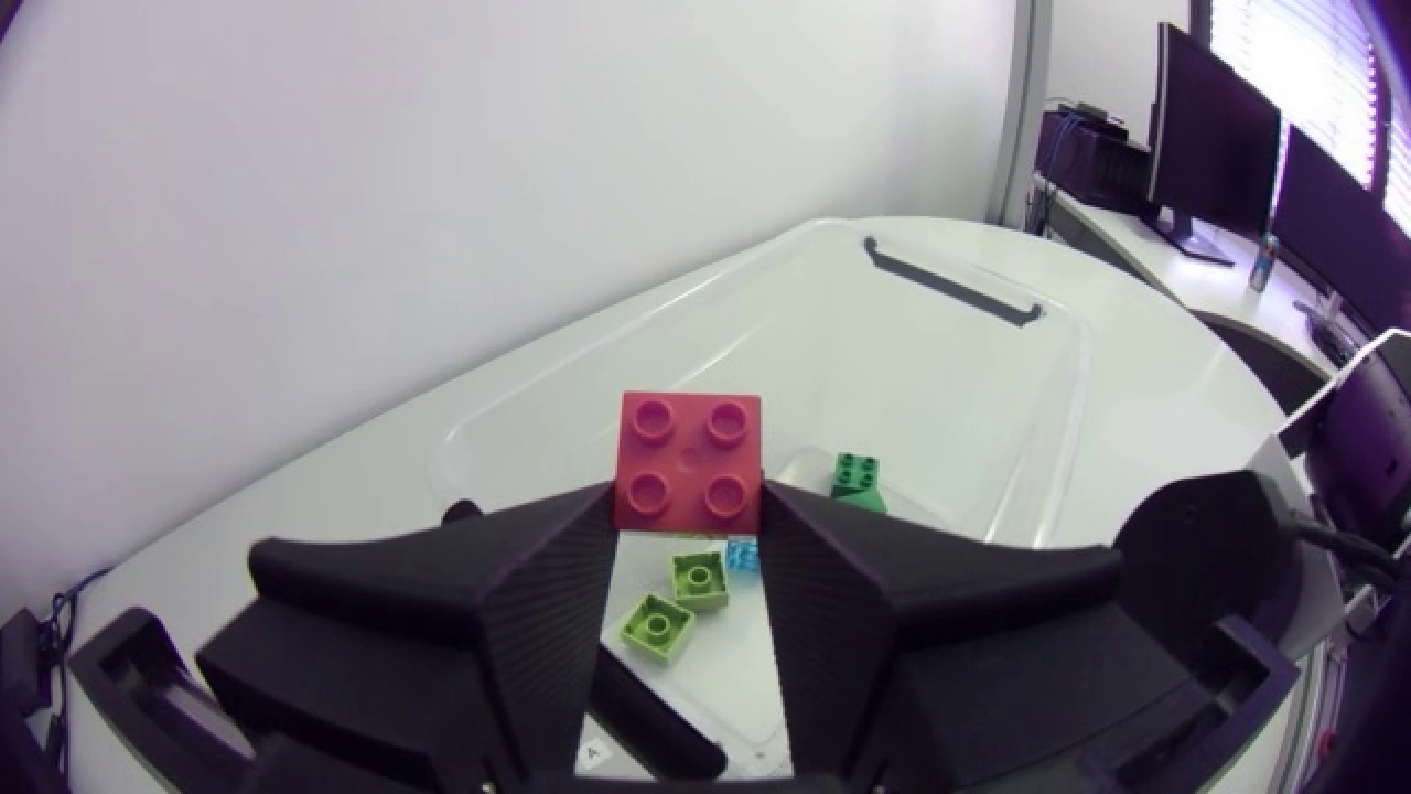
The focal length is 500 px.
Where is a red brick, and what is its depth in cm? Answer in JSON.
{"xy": [688, 462], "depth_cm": 10.4}
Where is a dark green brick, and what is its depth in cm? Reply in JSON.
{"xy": [858, 473], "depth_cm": 33.5}
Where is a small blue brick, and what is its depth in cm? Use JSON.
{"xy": [741, 559], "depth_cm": 29.7}
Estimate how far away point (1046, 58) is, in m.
0.572
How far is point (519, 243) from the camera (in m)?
0.470
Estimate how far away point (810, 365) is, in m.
0.338
